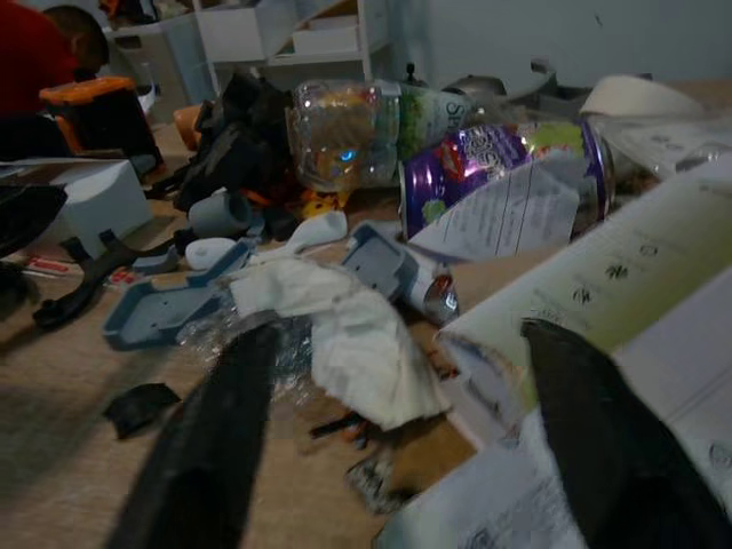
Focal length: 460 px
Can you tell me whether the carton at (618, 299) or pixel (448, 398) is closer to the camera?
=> Looks like the carton at (618, 299).
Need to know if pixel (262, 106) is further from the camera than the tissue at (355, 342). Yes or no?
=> Yes.
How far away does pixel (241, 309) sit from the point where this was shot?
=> Depth: 197 millimetres.
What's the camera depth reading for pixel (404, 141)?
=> Depth: 283 millimetres.
